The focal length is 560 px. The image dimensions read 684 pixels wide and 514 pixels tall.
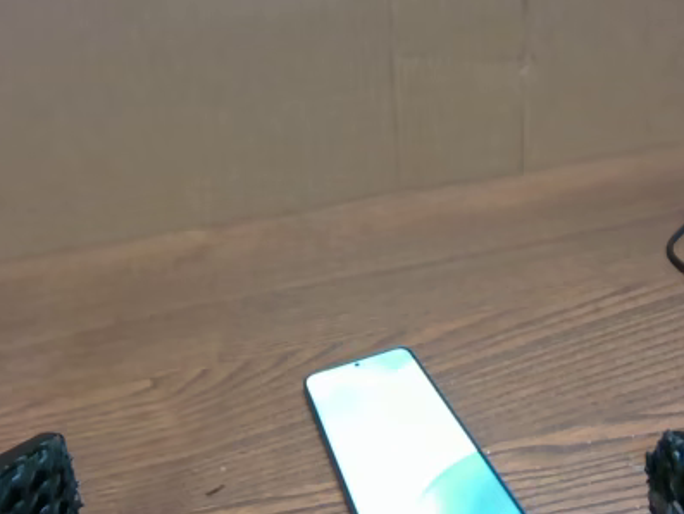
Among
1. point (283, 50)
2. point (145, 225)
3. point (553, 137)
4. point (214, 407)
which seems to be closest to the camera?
point (214, 407)

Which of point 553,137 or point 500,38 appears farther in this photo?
point 553,137

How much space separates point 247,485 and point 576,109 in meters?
0.54

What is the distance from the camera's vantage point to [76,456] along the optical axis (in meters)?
0.34

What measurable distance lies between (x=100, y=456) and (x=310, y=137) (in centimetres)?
37.6

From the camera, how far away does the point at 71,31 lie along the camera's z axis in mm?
514

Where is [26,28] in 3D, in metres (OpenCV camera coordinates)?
(-0.285, -0.206, 0.506)

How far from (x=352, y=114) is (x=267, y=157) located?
0.327 feet

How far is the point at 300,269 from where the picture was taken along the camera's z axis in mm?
506

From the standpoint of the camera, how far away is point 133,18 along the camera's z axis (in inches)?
20.41

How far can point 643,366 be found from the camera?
347 mm

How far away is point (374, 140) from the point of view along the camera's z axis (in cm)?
60.8

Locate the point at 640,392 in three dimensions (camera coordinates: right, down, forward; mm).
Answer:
(177, 80, 328)

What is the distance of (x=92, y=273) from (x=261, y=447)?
0.31 meters

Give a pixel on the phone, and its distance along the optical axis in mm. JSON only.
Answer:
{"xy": [416, 461], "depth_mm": 292}

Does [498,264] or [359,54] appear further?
[359,54]

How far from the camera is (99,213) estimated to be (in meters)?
0.59

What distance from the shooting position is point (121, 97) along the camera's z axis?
1.789 feet

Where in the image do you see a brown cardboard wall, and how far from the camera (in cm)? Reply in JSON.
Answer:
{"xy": [307, 75], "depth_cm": 56.7}
